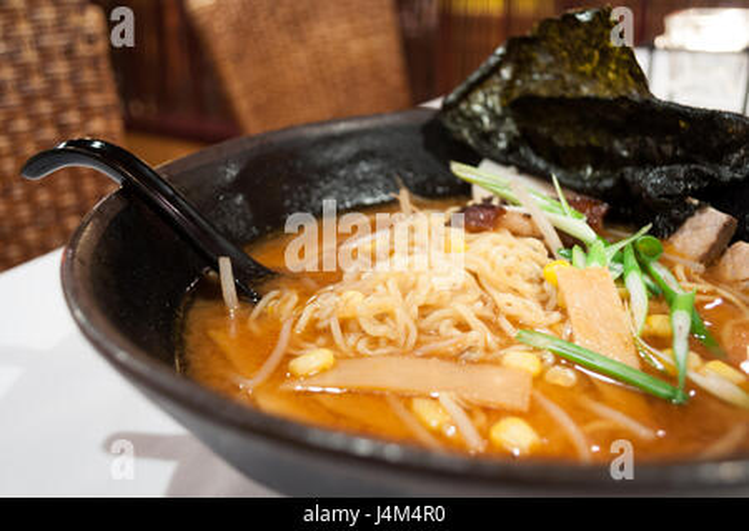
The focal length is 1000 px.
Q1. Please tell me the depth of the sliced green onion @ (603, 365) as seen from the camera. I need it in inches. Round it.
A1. 12 inches

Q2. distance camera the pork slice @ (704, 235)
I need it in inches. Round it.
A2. 15 inches

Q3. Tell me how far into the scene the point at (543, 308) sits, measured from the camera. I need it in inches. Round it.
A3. 14 inches

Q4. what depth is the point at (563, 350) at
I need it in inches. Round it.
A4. 12 inches

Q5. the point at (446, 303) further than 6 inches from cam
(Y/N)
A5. Y

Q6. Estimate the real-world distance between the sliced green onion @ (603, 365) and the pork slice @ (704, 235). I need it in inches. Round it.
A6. 4 inches

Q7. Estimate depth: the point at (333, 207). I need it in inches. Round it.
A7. 16 inches

